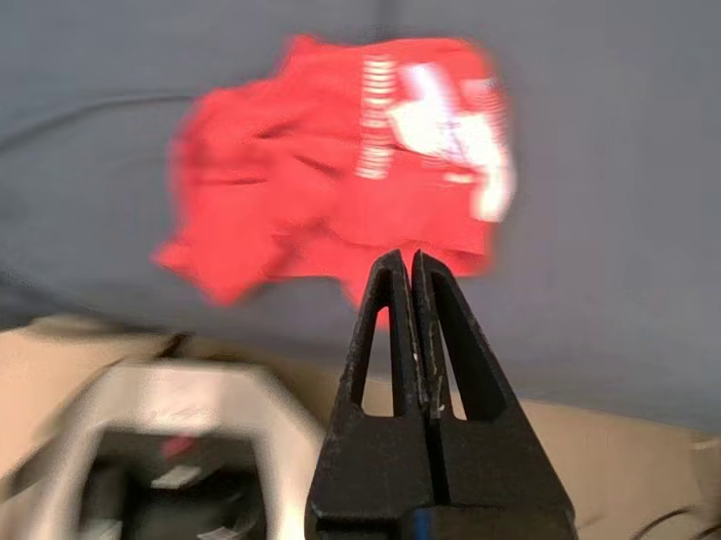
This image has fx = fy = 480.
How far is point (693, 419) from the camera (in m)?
0.480
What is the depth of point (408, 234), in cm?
39.6
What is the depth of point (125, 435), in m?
0.773
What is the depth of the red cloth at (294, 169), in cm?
41.3
